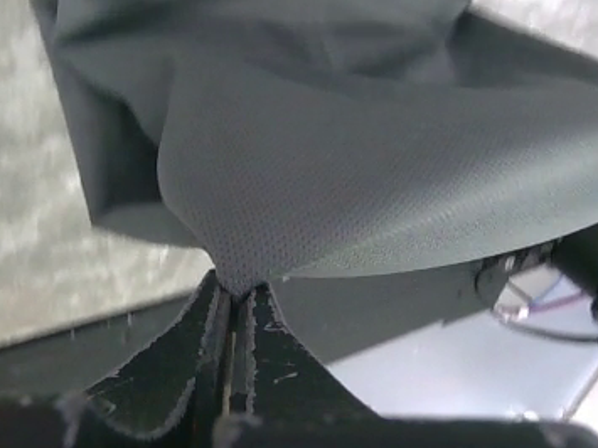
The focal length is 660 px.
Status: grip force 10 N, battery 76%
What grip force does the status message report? 10 N
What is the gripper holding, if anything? The gripper is pinching a piece of grey fabric between its fingertips.
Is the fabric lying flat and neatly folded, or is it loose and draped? It is loose and draped, with soft folds.
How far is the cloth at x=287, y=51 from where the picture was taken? 27.1cm
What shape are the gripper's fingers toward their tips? Tapered, narrowing to a point
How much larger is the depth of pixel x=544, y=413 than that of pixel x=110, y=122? 72.5cm
